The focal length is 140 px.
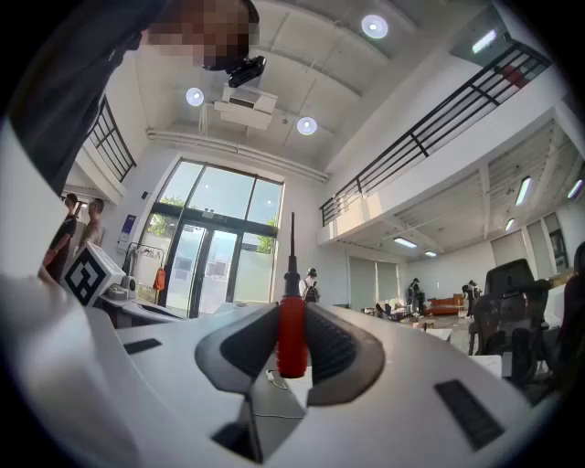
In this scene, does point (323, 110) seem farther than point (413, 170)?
Yes

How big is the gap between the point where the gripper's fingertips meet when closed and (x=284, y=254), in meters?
3.395

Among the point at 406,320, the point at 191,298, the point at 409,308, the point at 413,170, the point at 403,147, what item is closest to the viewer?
the point at 413,170

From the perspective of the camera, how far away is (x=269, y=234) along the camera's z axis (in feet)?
11.830

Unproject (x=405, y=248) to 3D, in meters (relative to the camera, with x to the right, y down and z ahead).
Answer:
(4.111, 0.537, 4.311)

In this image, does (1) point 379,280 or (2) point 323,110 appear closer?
(2) point 323,110

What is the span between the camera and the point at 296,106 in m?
3.219

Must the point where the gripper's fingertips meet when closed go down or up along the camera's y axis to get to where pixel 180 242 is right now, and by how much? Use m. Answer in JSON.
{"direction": "down", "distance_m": 0.162}

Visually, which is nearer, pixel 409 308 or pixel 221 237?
pixel 221 237

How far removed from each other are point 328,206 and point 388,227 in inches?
71.04

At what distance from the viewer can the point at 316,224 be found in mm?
4120

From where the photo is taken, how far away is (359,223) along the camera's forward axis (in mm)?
2566

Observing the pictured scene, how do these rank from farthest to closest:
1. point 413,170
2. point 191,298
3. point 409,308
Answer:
point 409,308 → point 191,298 → point 413,170

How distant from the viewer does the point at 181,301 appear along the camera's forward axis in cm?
237.0

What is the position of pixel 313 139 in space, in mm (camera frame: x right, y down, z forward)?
(613, -3216, 4127)

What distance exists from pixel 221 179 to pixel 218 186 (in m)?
0.244

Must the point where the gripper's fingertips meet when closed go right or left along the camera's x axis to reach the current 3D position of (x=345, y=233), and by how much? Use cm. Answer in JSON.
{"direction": "right", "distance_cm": 113.0}

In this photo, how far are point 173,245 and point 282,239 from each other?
2.744 m

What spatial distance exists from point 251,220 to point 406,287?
7.046m

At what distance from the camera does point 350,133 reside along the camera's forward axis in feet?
10.417

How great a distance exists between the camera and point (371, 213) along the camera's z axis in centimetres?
231.0

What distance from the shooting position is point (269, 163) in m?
4.005

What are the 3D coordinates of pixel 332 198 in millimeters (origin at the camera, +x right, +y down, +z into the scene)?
(1081, -1017, 3854)

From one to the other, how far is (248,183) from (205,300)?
338.2 centimetres

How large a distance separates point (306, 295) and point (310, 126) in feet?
13.472

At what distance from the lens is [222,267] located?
2977 millimetres

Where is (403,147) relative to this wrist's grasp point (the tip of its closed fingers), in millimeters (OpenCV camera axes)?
(2009, -1645, 1789)
